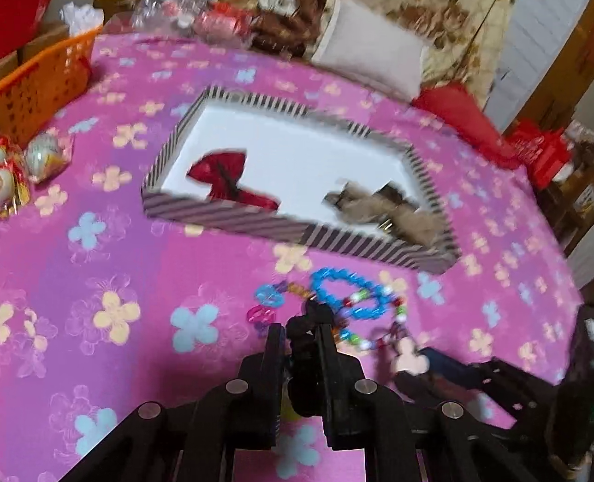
distance camera pixel column 307, row 276 249 mm.
Looking at this photo, what's the depth of pixel column 294, row 312? 223 mm.
Is pixel column 206, row 379 located more distant from the camera compared to pixel column 288, row 301? (yes/no) No.
Between pixel column 520, row 329 and pixel column 133, row 257, what's closest to the camera? Pixel column 133, row 257.
